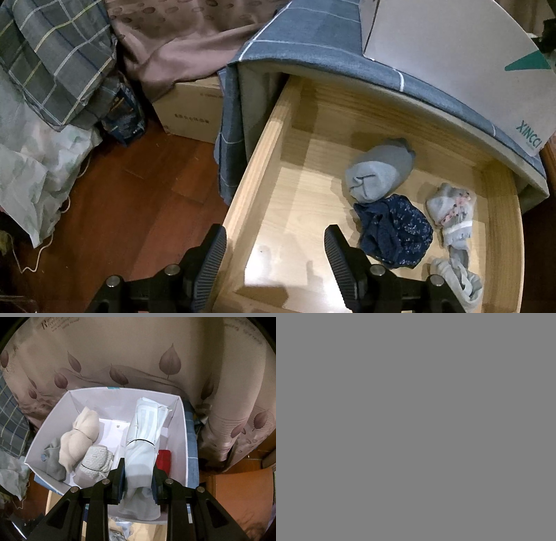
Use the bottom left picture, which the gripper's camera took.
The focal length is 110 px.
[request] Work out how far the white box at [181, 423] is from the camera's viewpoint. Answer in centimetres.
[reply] 17.2 cm
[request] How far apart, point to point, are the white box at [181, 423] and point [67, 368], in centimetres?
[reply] 40.5 cm
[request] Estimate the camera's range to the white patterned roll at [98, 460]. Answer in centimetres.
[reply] 19.1 cm
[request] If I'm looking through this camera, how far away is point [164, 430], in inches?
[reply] 11.2 in
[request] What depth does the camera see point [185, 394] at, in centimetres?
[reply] 28.8 cm
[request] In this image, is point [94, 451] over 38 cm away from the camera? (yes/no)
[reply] No
